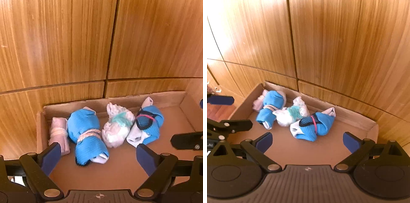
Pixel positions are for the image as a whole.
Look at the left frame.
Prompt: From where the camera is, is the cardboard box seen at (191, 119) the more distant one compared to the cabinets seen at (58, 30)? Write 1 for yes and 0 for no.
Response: 1

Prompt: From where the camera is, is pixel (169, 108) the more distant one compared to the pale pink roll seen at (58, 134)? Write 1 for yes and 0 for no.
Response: 1

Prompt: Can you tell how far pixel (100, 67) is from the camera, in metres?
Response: roughly 0.240 metres

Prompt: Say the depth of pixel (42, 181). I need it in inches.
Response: roughly 2.5 inches

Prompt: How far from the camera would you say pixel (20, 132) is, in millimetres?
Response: roughly 312 millimetres

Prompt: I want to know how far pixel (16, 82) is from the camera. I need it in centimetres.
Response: roughly 22.7 centimetres

